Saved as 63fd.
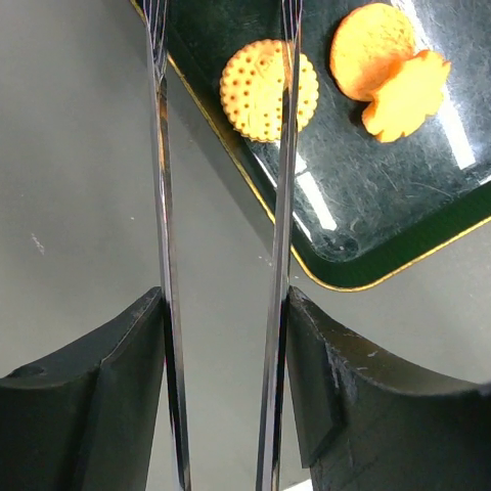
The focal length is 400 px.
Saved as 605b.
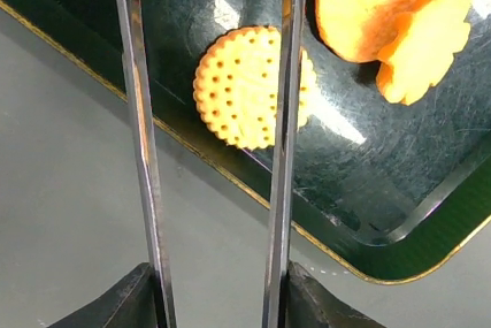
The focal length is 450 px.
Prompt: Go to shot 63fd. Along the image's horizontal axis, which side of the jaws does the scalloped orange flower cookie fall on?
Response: Right

